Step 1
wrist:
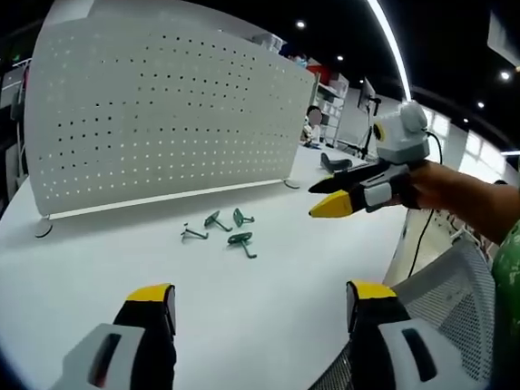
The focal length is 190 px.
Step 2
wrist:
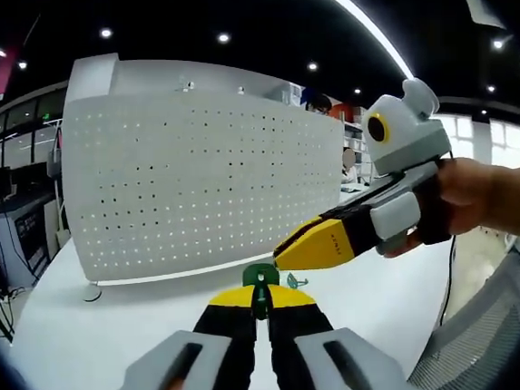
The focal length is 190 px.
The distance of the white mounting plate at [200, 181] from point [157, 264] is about 192 millimetres.
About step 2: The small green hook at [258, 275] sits 122 millimetres from the camera.
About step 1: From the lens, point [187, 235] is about 303 millimetres away.
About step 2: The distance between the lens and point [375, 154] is 153 millimetres.
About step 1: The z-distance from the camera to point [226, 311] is 197 millimetres.
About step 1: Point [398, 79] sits 3139 millimetres from the camera.
